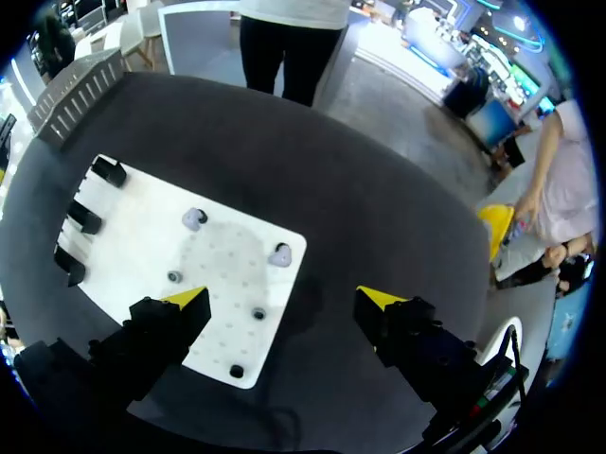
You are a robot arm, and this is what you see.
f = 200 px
Operator: In this picture, how far from the camera is the white board at (133, 236)?
(A) 15.4 centimetres
(B) 33.3 centimetres
(C) 22.6 centimetres
Robot: (A)
Operator: depth from camera for the dark table at (379, 217)
(A) 9.6 centimetres
(B) 4.4 centimetres
(C) 20.9 centimetres
(D) 45.5 centimetres
Robot: (C)
Operator: Please compute the straight-line distance between the dark table at (379, 217) and the white board at (133, 236).
(A) 46.0 centimetres
(B) 26.2 centimetres
Robot: (B)
Operator: Which would the camera see as farther away: point (220, 65) or point (159, 131)?
(A) point (220, 65)
(B) point (159, 131)
Robot: (A)
Operator: Note to self: check how much farther point (273, 131) is from the camera than point (126, 201).
(A) 11.8 centimetres
(B) 8.3 centimetres
(C) 5.9 centimetres
Robot: (C)
Operator: Could you check which is nearer to the camera, point (267, 392) or point (390, 182)?
(A) point (267, 392)
(B) point (390, 182)
Robot: (A)
Operator: In this photo, does point (139, 223) lie less than 10 centimetres from the point the shot was taken from?
(A) Yes
(B) No
Robot: (B)
